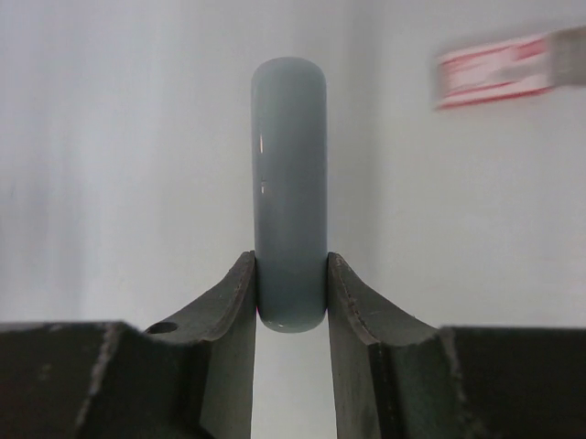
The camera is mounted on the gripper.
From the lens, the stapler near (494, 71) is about 26.0 cm away.
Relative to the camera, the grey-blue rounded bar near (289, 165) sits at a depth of 13.1 cm.
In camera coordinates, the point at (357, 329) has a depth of 7.4 cm.
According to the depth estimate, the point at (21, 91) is 50.0 cm from the camera.
